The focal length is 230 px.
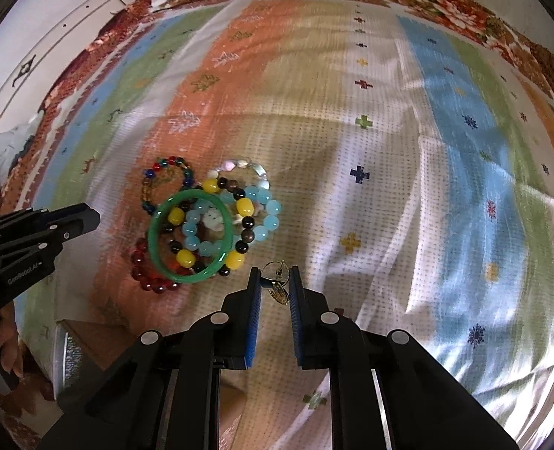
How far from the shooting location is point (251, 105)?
0.696 ft

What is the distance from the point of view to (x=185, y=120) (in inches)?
8.74

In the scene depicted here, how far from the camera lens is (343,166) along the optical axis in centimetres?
17.6

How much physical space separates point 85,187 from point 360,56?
1.286 feet

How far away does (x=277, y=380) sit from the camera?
133 mm

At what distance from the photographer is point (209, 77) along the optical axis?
0.798ft

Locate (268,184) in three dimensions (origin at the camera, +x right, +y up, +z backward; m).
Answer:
(-0.007, 0.032, -0.181)

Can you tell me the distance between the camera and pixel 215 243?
0.166 m

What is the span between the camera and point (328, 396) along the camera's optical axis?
0.391 feet

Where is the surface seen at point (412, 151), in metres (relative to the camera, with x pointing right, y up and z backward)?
(0.120, 0.065, -0.170)

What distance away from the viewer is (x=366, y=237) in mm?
158

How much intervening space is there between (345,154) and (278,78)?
129 millimetres

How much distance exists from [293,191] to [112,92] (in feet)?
1.280

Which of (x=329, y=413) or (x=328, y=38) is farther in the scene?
(x=328, y=38)

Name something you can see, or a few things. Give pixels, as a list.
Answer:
- dark red bead bracelet [149, 275]
- pale blue bead bracelet [268, 216]
- earring [277, 284]
- clear crystal bracelet [241, 166]
- green bangle [190, 236]

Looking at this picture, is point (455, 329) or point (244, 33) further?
point (244, 33)

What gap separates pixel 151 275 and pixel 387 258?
18.7 cm

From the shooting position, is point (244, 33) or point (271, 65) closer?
point (271, 65)
